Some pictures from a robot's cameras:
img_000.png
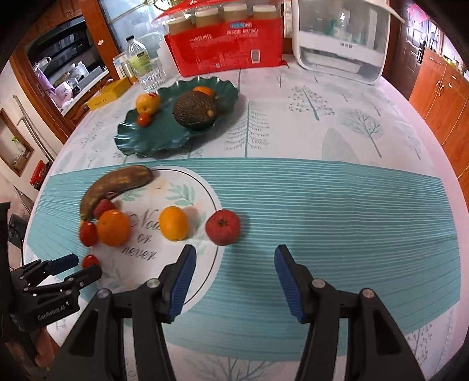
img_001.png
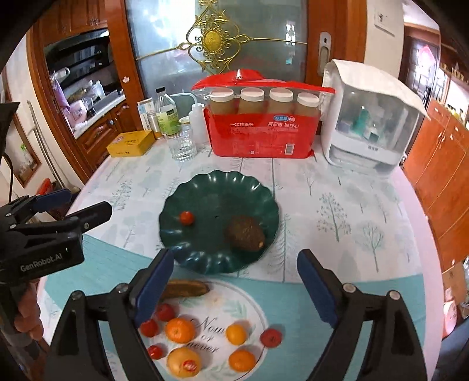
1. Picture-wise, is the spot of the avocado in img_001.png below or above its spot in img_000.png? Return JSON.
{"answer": "below"}
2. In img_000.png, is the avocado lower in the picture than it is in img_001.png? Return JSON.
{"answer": "no"}
